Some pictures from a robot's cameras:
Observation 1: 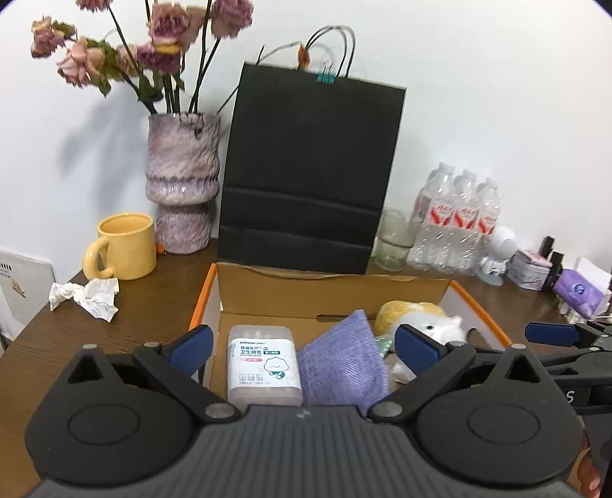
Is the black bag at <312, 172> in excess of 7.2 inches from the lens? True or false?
True

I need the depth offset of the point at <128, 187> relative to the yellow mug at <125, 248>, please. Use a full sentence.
Along the optical axis, the point at <128, 187> is offset behind the yellow mug at <125, 248> by 6.8 inches.

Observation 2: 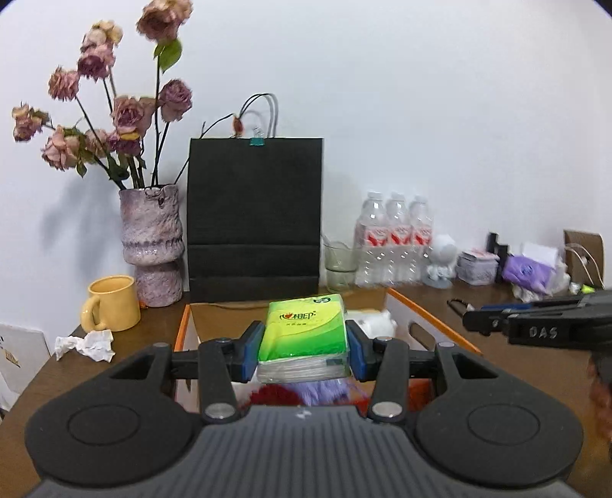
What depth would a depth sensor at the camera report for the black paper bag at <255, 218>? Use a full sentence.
The distance between the camera and the black paper bag at <255, 218> comes out to 20.6 inches.

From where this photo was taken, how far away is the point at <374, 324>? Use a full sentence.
The camera is separated from the point at <374, 324> by 12.9 inches.

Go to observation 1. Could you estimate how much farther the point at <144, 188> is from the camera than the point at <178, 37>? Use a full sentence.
Relative to the camera, the point at <144, 188> is deeper than the point at <178, 37> by 11.0 inches.

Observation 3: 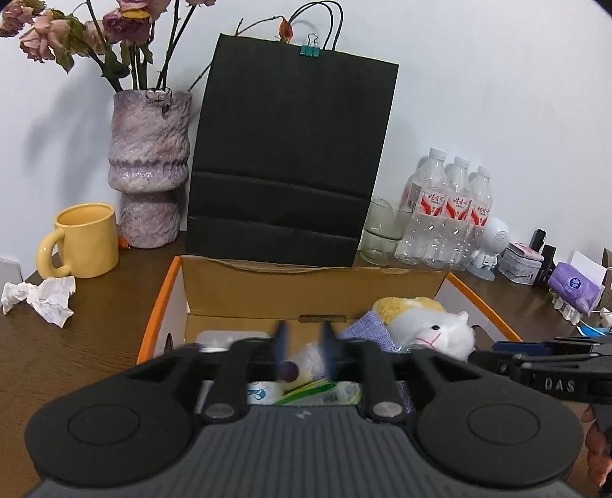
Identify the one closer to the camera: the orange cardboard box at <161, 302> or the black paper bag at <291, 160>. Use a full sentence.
In the comparison between the orange cardboard box at <161, 302> and the black paper bag at <291, 160>, the closer to the camera is the orange cardboard box.

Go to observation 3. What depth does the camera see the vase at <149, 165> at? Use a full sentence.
The distance from the camera to the vase at <149, 165> is 13.4 inches.

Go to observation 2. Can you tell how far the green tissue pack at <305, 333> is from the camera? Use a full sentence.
The distance from the camera to the green tissue pack at <305, 333> is 5.5 inches.

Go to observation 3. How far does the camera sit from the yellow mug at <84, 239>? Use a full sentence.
The depth of the yellow mug at <84, 239> is 11.0 inches.

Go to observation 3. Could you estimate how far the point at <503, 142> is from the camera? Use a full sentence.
The distance between the lens and the point at <503, 142> is 19.3 inches.

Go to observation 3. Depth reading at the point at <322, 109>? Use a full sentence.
Judging by eye, the point at <322, 109> is 13.7 inches from the camera.

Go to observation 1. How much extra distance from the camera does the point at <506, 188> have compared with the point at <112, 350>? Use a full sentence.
From the camera, the point at <506, 188> is more distant than the point at <112, 350> by 11.4 inches.

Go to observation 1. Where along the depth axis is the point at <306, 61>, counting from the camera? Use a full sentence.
The picture puts the point at <306, 61> at a depth of 15.1 inches.

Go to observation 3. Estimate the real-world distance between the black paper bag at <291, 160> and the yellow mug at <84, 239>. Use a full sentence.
The actual distance between the black paper bag at <291, 160> and the yellow mug at <84, 239> is close to 11.7 inches.

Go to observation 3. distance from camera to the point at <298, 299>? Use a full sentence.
The point at <298, 299> appears at a camera distance of 12.2 inches.

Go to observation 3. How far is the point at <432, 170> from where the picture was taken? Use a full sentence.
The point at <432, 170> sits 18.7 inches from the camera.

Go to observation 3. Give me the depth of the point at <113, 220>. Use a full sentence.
From the lens, the point at <113, 220> is about 12.7 inches away.

